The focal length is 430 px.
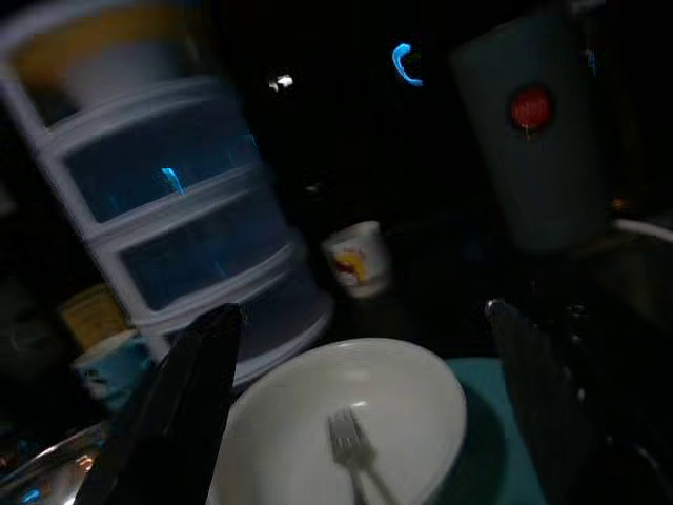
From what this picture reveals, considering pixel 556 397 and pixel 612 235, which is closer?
pixel 556 397

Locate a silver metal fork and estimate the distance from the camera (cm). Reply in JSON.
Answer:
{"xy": [352, 453], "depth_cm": 28.2}

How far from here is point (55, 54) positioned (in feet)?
1.328

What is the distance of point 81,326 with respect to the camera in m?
0.611

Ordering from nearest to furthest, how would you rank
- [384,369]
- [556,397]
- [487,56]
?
1. [556,397]
2. [384,369]
3. [487,56]

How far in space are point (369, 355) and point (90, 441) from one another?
0.232 metres

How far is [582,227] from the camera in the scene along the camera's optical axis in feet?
1.499

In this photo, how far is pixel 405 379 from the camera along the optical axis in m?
0.294

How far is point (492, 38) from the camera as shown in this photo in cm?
41.0

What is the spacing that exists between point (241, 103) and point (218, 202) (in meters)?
0.160

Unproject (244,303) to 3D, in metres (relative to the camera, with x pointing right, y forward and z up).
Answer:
(-0.102, 0.461, -0.054)

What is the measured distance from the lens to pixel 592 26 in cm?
44.7

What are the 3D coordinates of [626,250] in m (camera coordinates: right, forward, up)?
(0.314, 0.460, 0.002)

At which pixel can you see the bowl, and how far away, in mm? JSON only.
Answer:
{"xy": [282, 436], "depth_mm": 293}

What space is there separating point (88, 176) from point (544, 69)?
0.462m

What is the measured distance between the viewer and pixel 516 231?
19.45 inches

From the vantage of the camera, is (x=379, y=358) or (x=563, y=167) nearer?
(x=379, y=358)

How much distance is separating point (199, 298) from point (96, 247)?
0.120m

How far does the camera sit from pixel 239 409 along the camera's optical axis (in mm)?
295
